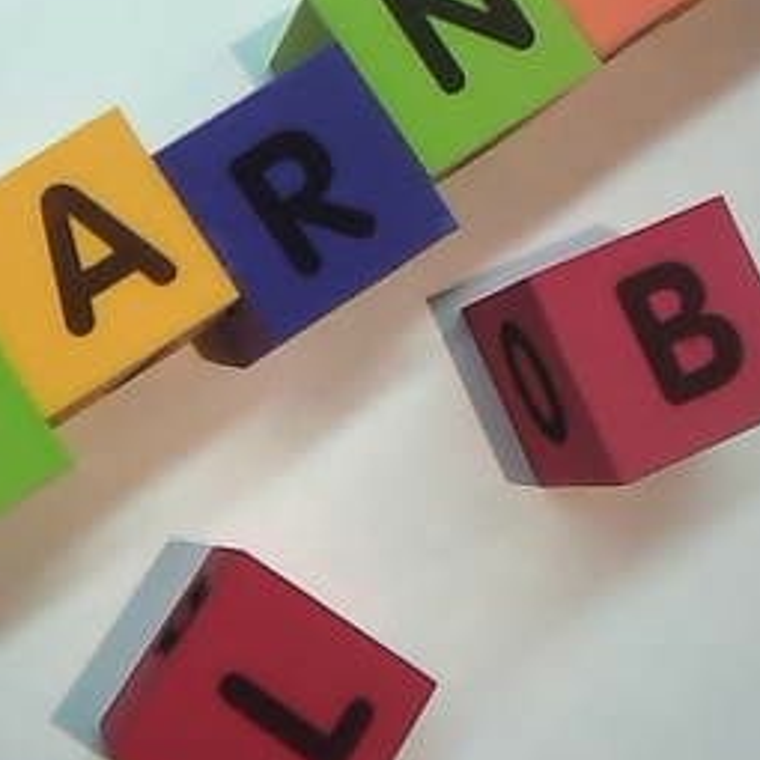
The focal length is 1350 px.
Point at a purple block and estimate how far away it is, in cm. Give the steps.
Location: (302, 183)
Opposite edges: (218, 113), (342, 303)
Apparent size = √((342 − 218)² + (303 − 113)²) = 227 px
Real size ≈ 5.0 cm
Distance from the camera = focal length × real size / apparent size = 1350 × 5.0 / 227 = 29.7 cm
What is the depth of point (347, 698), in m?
0.28
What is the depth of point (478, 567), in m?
0.34
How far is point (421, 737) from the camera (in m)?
0.33
